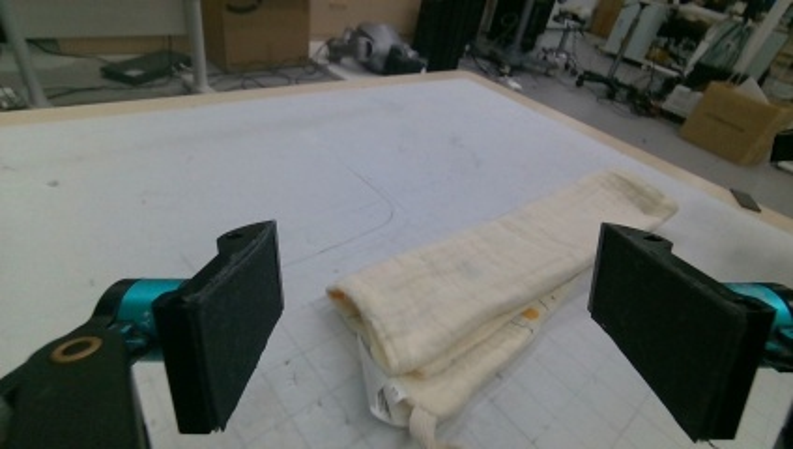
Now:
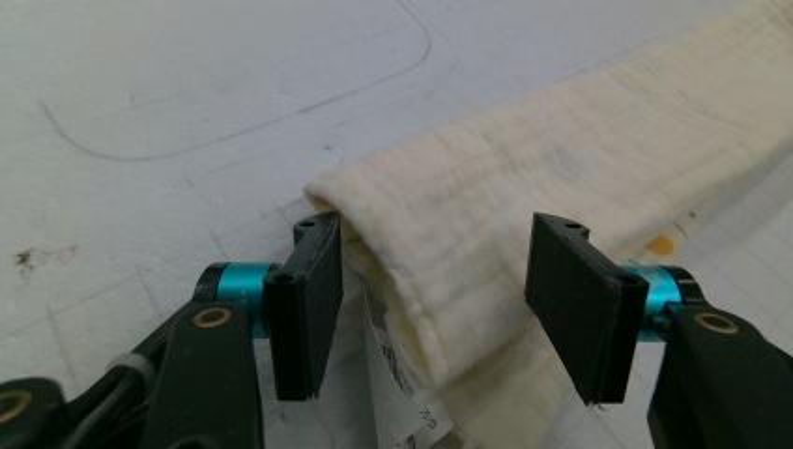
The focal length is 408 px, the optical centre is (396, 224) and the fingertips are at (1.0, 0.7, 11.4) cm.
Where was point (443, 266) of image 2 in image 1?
[398, 317]
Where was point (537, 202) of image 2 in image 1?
[452, 290]
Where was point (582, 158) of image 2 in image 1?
[478, 267]
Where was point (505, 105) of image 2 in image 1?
[434, 242]
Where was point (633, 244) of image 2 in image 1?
[510, 311]
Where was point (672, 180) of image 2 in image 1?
[528, 276]
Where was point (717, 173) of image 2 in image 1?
[553, 270]
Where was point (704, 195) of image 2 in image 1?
[547, 283]
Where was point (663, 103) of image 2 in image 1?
[528, 236]
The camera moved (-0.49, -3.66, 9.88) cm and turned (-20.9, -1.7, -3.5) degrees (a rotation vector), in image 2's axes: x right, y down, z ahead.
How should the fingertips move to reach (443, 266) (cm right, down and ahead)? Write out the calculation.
Match in image 1: (398, 317)
Lens distortion: small
With the camera's turn undone = (398, 317) rotated by (20.9, 1.7, 3.5) degrees = (409, 167)
Parallax in y = 167 - 266 = -99 px
Pixels from centre = 167 - 224 = -57 px
Depth = (focal length × move down - pixels from centre × move ahead) / parallax = (408 × (-3.66) - (-57) × 9.88) / (-99) = (-1493.28 - (-563.16)) / (-99) = -930.12 / (-99) = 9.4 cm
Right of the camera = (x - centre x) × depth / focal length = (443 - 396) × 9.4 / 408 = 1.1 cm
Down from the camera = (y - centre y) × depth / focal length = (266 - 224) × 9.4 / 408 = 1.0 cm
Offset = (right, down, depth) - fingertips = (1.1, 1.0, 9.4) - (1.0, 0.7, 11.4) = (0.1, 0.3, -2.0) cm
Between the fingers? yes
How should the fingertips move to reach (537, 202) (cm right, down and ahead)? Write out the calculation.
Match in image 1: (452, 290)
Lens distortion: small
With the camera's turn undone = (452, 290) rotated by (20.9, 1.7, 3.5) degrees = (465, 143)
Parallax in x = 465 - 537 = -72 px
Pixels from centre = 465 - 396 = 69 px
Depth = (focal length × move right - pixels from centre × move ahead) / parallax = (408 × (-0.49) - 69 × 9.88) / (-72) = (-199.92 - 681.72) / (-72) = -881.64 / (-72) = 12.2 cm
Right of the camera = (x - centre x) × depth / focal length = (537 - 396) × 12.2 / 408 = 4.2 cm
Down from the camera = (y - centre y) × depth / focal length = (202 - 224) × 12.2 / 408 = -0.7 cm
Offset = (right, down, depth) - fingertips = (4.2, -0.7, 12.2) - (1.0, 0.7, 11.4) = (3.2, -1.4, 0.8) cm
Between the fingers? maybe
